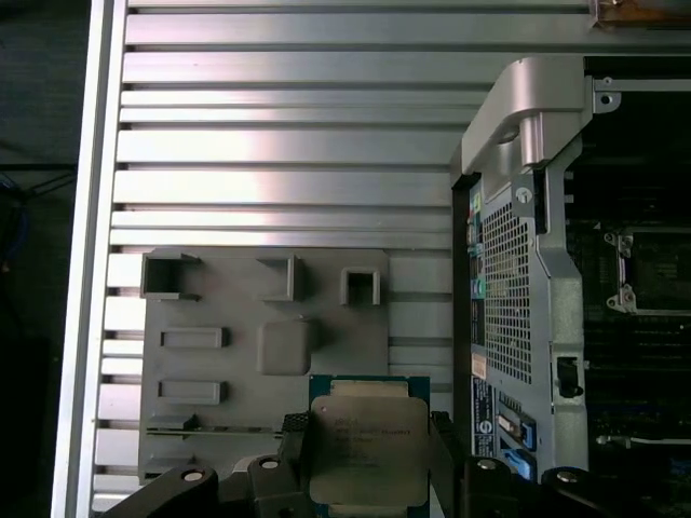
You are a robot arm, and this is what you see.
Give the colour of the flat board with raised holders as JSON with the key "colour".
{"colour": "grey"}
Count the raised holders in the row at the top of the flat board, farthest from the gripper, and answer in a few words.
three holders
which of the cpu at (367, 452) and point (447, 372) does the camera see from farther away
point (447, 372)
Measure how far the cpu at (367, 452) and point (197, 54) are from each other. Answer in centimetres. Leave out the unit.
40.9
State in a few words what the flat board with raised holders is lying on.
a ridged metal surface
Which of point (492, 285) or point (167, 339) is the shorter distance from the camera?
point (492, 285)
